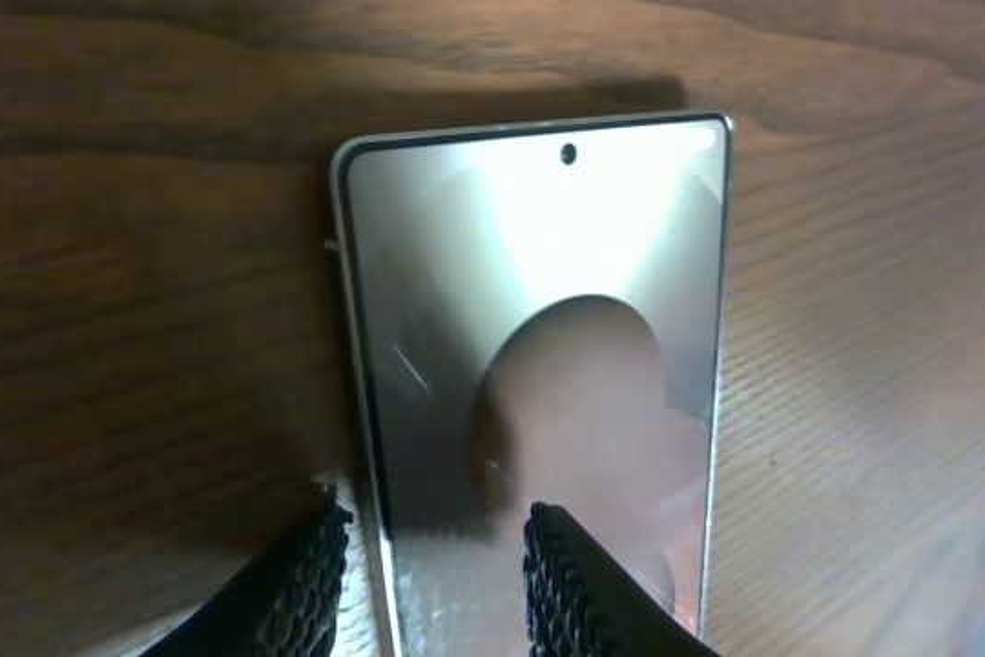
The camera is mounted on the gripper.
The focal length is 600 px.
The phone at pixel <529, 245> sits 5 cm from the gripper's fingertips.
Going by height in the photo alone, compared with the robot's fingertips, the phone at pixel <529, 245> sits higher.
